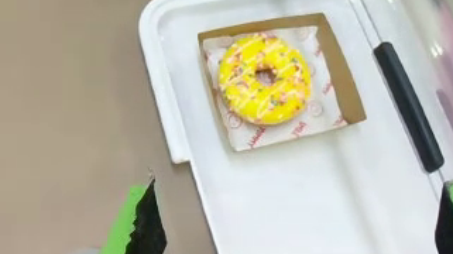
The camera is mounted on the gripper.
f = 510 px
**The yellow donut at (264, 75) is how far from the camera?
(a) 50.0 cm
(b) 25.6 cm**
a

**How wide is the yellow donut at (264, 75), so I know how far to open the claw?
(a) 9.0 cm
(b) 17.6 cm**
a

